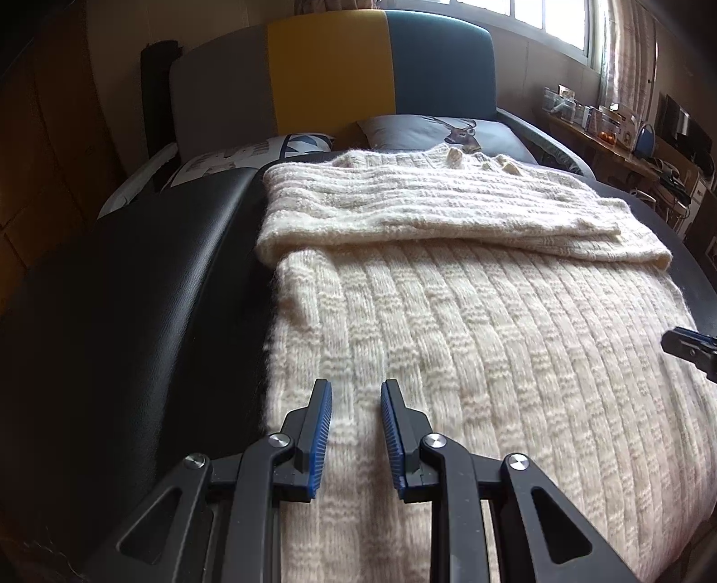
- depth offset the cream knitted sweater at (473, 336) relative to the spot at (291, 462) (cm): 7.4
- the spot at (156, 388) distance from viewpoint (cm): 14.9
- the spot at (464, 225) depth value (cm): 19.0
